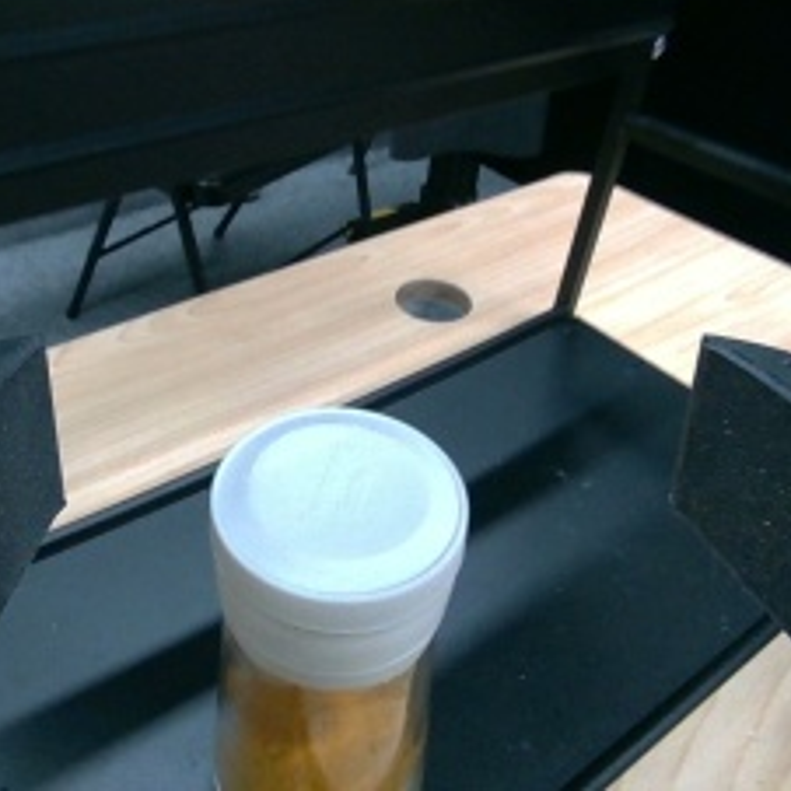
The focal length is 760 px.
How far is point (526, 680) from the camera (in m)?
0.28
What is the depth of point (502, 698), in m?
0.28
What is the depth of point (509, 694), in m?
0.28
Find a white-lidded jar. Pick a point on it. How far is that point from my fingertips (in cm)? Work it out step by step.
Where the fingertips would meet: at (372, 422), depth ≈ 11.4 cm
White-lidded jar: at (337, 491), depth ≈ 16.6 cm
Forward = object depth - fingertip depth = 16.6 - 11.4 = 5.2 cm
Right of the fingertips ≈ -0.3 cm
Down from the fingertips ≈ 1.9 cm
Total distance = √(forward² + right² + down²) = √(5.2² + (-0.3)² + 1.9²) = 5.5 cm
